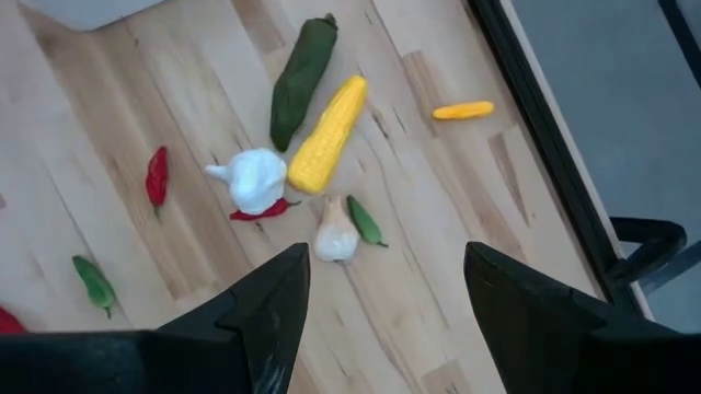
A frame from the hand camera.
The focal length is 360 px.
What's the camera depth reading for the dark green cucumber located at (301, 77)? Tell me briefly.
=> I'd estimate 32.4 centimetres.
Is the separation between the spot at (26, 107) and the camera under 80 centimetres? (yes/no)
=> yes
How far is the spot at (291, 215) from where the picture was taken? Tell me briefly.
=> 35.0 centimetres from the camera.
